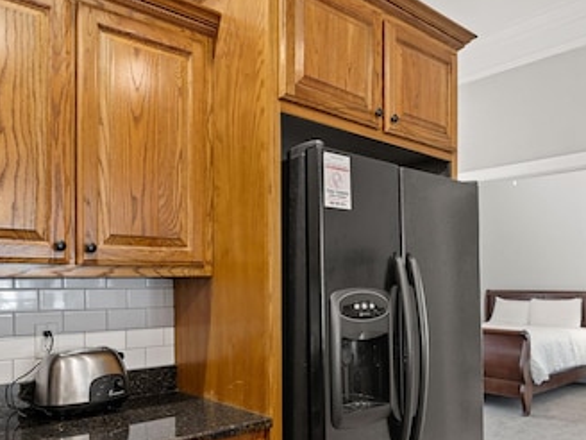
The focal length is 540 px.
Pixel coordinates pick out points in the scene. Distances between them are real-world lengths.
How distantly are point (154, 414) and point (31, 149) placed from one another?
872mm

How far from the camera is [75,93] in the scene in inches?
64.9

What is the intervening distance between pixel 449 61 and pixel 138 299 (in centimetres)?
162

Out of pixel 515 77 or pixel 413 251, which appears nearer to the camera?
pixel 413 251

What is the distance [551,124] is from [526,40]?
56cm

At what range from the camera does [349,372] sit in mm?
1704

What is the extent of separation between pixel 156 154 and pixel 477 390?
151 cm

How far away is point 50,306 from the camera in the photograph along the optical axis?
5.92 feet

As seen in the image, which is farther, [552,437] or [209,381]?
[552,437]

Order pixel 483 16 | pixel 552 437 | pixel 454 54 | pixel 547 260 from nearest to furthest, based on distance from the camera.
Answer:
1. pixel 454 54
2. pixel 483 16
3. pixel 552 437
4. pixel 547 260

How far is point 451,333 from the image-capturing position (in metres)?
1.98

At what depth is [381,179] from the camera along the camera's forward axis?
1.78 m

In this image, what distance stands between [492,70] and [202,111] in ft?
8.12

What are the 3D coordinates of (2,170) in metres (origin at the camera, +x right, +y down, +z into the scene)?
(-0.79, -0.13, 1.50)

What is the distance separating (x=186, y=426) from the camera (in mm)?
1511

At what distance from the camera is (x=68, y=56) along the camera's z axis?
1647mm

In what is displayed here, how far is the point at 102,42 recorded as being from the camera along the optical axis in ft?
5.67

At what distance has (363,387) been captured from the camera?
5.65 feet

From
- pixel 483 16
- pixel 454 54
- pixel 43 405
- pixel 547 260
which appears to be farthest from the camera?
pixel 547 260

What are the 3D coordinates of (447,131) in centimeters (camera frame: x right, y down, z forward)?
(66, -37, 233)

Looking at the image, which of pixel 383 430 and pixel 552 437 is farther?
pixel 552 437

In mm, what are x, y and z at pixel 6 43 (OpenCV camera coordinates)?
(-780, -469, 1545)

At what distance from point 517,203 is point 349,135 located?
629 cm
